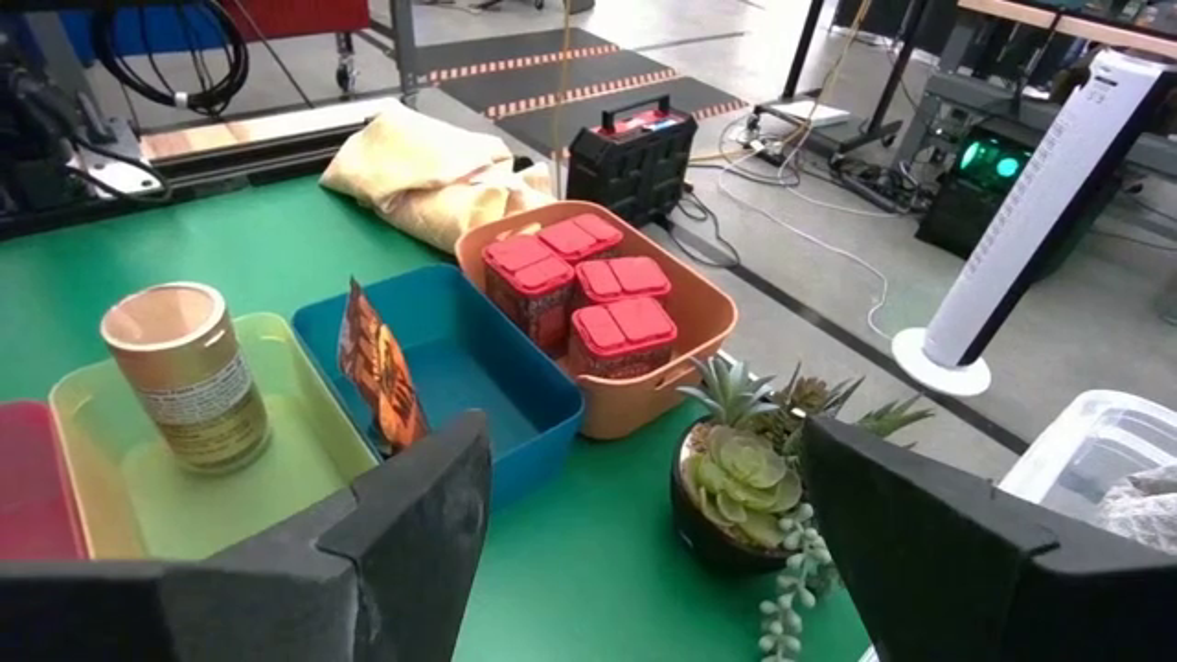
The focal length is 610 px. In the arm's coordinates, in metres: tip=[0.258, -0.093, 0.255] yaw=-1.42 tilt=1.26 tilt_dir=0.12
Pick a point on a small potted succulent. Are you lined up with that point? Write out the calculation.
Small potted succulent: at (747, 482)
Going straight down, the gripper lands: below the picture
Offset right in the picture: about 0.090 m
Offset up in the picture: about 0.134 m
Picture right, in the arm's axes = (cos(yaw), sin(yaw)) = (cos(-1.42), sin(-1.42)) = (0.150, -0.989)
Picture up, in the arm's axes = (-sin(yaw), cos(yaw)) = (0.989, 0.150)
Move = offset right * picture right + offset up * picture up = 0.090 * (0.150, -0.989) + 0.134 * (0.989, 0.150) = (0.146, -0.069) m
New position = tip + move = (0.258, -0.093) + (0.146, -0.069) = (0.404, -0.162) m
Length of the move = sqrt(0.146^2 + (-0.069)^2) = 0.161 m
Lined up (within 0.02 m)? 0.161 >= 0.02, so no
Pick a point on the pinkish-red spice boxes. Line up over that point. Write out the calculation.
Pinkish-red spice boxes: at (587, 278)
Going straight down, the gripper lands: below the picture
Offset right in the picture: about -0.002 m
Offset up in the picture: about 0.294 m
Picture right, in the arm's axes = (cos(yaw), sin(yaw)) = (cos(-1.42), sin(-1.42)) = (0.150, -0.989)
Picture up, in the arm's axes = (-sin(yaw), cos(yaw)) = (0.989, 0.150)
Move = offset right * picture right + offset up * picture up = -0.002 * (0.150, -0.989) + 0.294 * (0.989, 0.150) = (0.290, 0.046) m
New position = tip + move = (0.258, -0.093) + (0.290, 0.046) = (0.548, -0.047) m
Length of the move = sqrt(0.290^2 + 0.046^2) = 0.294 m
Lined up before moving (within 0.02 m)? 0.294 >= 0.02, so no
